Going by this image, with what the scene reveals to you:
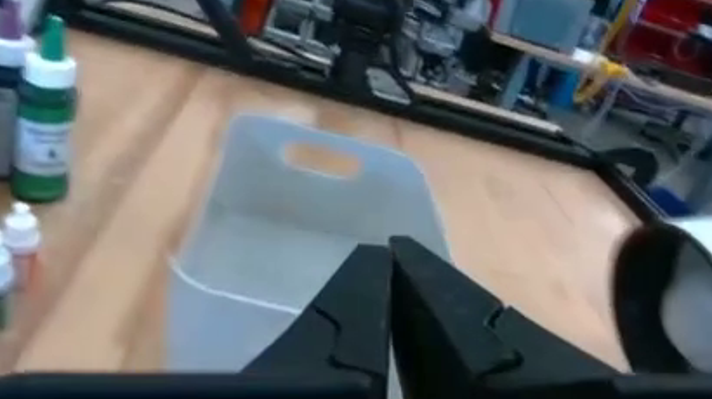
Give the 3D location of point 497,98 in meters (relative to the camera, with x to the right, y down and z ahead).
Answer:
(0.673, -0.489, 2.690)

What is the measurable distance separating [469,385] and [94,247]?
330 millimetres

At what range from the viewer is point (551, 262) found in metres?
0.514

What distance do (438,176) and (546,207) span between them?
12.5 centimetres

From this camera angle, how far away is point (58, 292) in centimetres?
30.3

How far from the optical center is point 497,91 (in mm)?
2736

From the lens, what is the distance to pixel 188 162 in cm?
46.5

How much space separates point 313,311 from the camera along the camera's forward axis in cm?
7.4

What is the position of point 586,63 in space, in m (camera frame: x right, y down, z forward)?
(0.915, -0.546, 2.241)

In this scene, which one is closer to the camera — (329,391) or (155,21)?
(329,391)

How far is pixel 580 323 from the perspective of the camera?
1.451ft

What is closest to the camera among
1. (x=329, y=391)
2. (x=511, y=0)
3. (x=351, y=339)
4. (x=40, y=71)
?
(x=329, y=391)

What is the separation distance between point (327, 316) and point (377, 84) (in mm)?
686

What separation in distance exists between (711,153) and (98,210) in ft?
10.954

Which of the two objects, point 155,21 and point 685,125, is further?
point 685,125

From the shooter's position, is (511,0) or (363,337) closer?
(363,337)

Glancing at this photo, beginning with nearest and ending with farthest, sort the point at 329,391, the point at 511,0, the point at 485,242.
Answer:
the point at 329,391
the point at 485,242
the point at 511,0

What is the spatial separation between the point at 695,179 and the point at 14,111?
3.374m

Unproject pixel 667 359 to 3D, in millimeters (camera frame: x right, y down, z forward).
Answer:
(175, 90, 329)

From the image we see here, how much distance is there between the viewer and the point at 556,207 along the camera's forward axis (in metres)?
0.631

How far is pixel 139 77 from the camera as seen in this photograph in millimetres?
587

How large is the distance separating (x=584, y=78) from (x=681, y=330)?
2171 millimetres

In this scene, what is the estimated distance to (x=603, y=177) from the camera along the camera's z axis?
76.5 cm
